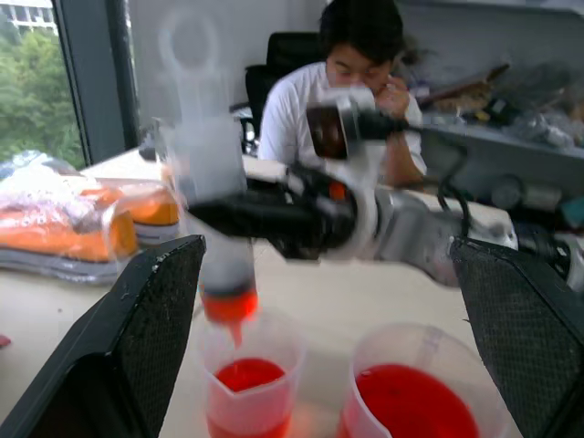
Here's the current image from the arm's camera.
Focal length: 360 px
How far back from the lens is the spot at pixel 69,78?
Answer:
103.4 cm
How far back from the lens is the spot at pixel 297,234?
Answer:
21.4 cm
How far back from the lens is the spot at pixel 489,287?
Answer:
8.1 cm
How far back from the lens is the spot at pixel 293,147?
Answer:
106.0 cm
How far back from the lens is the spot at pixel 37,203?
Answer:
43.7 cm
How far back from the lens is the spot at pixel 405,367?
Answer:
26.5 cm
